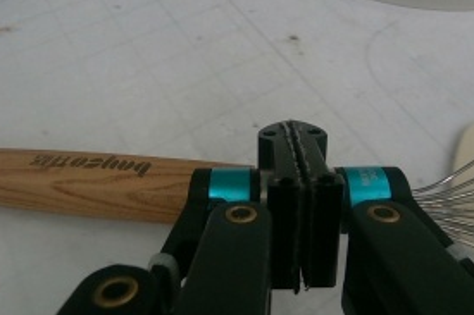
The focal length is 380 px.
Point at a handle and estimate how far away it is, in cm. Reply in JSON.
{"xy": [40, 181], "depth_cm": 12.1}
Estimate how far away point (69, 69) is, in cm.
16.2
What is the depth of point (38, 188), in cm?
12.1
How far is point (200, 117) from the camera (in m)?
0.150
